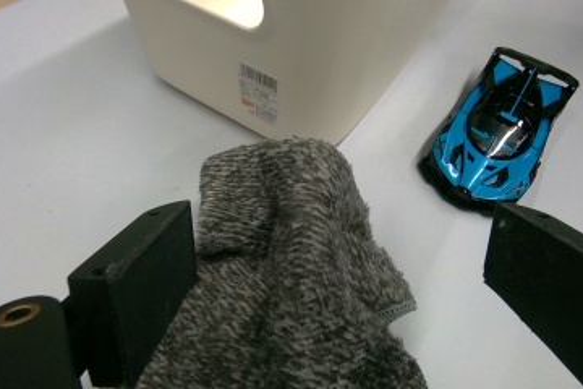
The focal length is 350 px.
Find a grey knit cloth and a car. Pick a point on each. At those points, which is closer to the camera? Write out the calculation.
Grey knit cloth: at (298, 295), depth ~ 11.0 cm
Car: at (480, 164), depth ~ 22.8 cm
Comparison: 11.0 < 22.8
Closer to the camera: grey knit cloth
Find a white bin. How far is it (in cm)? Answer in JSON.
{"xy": [290, 64], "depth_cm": 17.4}
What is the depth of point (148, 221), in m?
0.083
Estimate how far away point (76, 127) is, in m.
0.242
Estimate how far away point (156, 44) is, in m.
0.220
